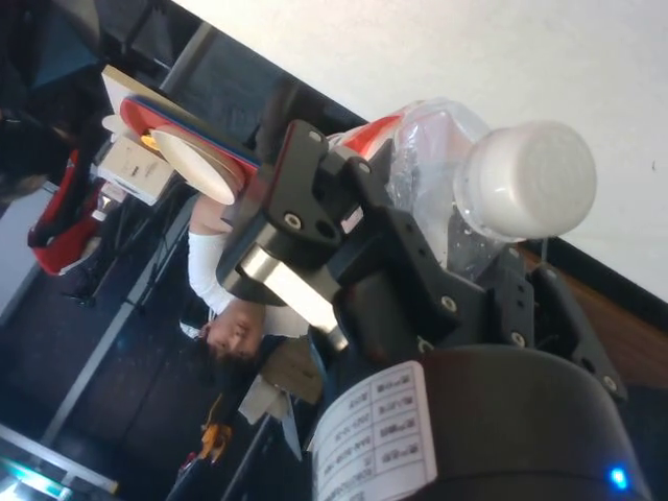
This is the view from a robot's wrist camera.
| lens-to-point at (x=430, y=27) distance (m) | 0.52 |
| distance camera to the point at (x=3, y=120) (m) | 2.75 |
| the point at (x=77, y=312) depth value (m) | 4.76 |
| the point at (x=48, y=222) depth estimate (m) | 2.68 |
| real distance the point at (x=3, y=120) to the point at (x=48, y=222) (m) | 0.50 |
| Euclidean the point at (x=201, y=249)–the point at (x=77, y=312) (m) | 3.16 |
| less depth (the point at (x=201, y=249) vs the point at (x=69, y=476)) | point at (x=201, y=249) |
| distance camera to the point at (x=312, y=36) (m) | 0.62 |
